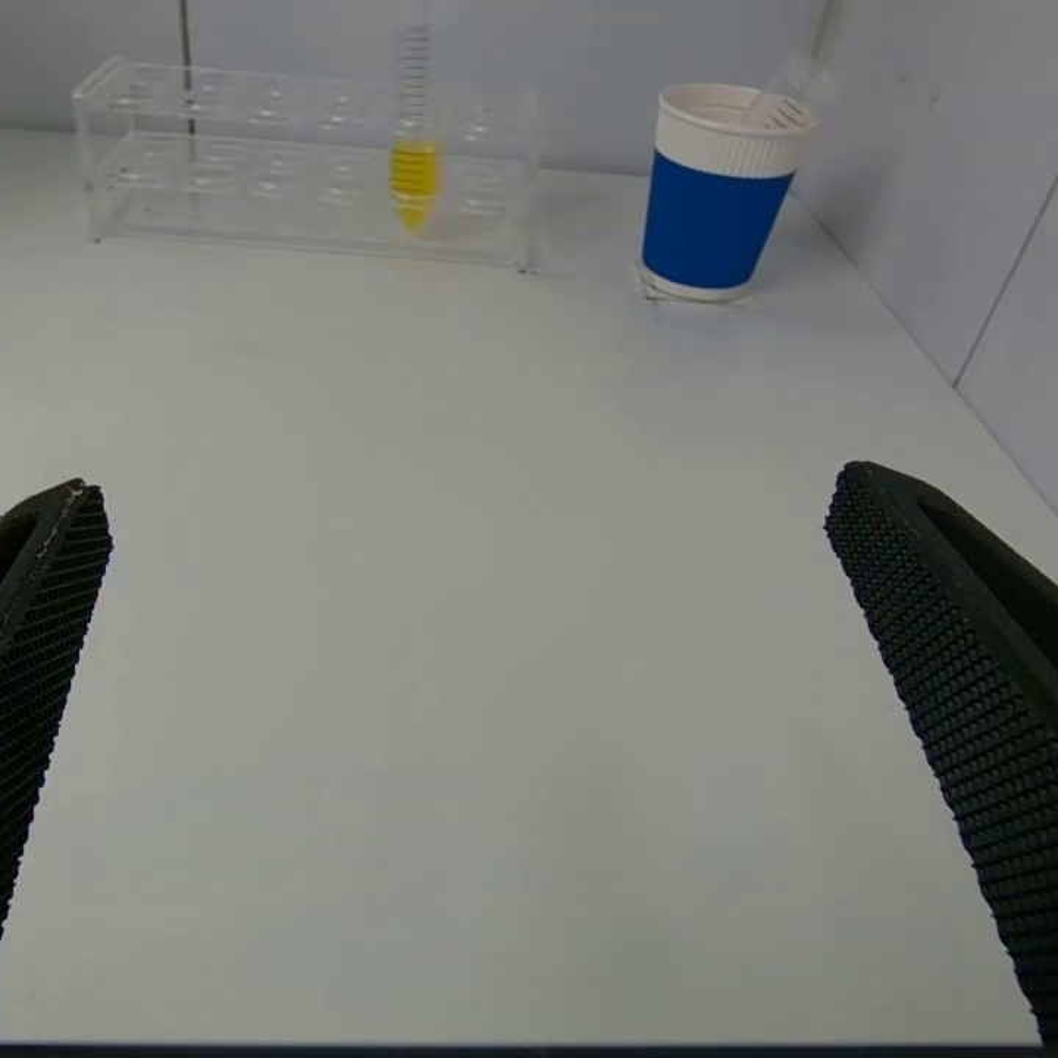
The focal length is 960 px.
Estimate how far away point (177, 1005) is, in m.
0.205
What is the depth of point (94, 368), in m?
0.409
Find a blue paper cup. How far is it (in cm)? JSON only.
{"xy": [723, 171], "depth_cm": 45.1}
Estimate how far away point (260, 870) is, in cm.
23.1
